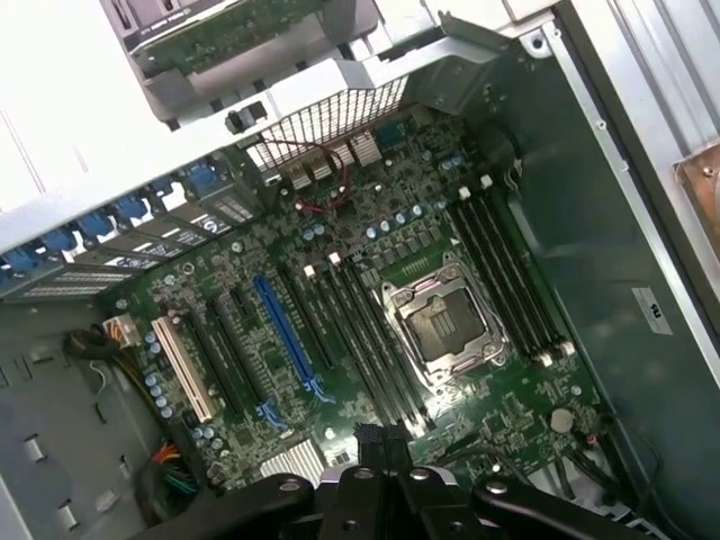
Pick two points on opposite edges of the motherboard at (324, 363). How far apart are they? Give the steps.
Actual span ≈ 30.9 cm
Endpoints: (187, 433), (531, 258)
Span in the image = √((531 − 187)² + (433 − 258)²) = 386 px
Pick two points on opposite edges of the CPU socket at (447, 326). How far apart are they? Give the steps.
Actual span ≈ 8.2 cm
Endpoints: (423, 278), (468, 369)
Span in the image = √((468 − 423)² + (369 − 278)²) = 102 px
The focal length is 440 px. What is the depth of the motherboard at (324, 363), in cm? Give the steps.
Distance from the camera = focal length × actual span / span in the image = 440 × 30.9 / 386 = 35.2 cm
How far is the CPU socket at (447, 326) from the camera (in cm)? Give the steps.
Distance from the camera = focal length × actual span / span in the image = 440 × 8.2 / 102 = 35.4 cm
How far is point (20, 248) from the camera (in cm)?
22.4
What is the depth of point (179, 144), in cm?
20.4
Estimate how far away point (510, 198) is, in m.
0.364
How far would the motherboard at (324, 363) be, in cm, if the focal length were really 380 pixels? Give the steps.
Distance from the camera = focal length × actual span / span in the image = 380 × 30.9 / 386 = 30.4 cm
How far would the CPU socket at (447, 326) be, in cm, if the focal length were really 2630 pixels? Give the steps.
Distance from the camera = focal length × actual span / span in the image = 2630 × 8.2 / 102 = 211.4 cm
